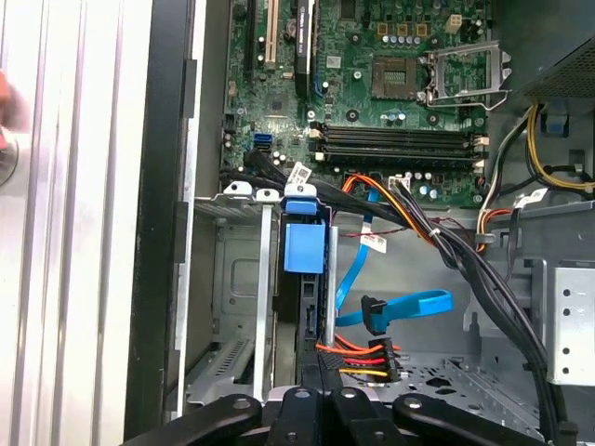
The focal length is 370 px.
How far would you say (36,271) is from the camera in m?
0.364

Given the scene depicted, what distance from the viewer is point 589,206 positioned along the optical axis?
0.679 ft

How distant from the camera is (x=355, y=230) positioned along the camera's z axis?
0.988 feet

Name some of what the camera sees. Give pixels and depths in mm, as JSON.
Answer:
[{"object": "red-yellow power plug", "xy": [358, 357], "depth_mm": 202}]

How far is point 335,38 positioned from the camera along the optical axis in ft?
1.147

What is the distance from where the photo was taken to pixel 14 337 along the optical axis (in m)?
0.360

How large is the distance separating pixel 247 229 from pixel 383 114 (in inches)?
6.61

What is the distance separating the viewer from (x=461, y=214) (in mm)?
344

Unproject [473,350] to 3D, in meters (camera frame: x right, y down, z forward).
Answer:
(0.170, 0.117, 0.348)

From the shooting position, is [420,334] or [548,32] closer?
[548,32]

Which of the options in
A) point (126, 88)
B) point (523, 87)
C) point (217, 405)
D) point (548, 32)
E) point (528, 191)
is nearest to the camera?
point (217, 405)

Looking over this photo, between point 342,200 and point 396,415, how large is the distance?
0.611ft

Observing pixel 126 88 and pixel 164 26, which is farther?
pixel 126 88

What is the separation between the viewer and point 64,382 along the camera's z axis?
35.8cm

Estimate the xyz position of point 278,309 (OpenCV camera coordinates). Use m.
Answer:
(-0.009, 0.045, 0.203)

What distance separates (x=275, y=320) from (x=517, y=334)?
150 millimetres

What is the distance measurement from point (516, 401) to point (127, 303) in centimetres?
34.3

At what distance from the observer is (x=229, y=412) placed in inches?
4.10
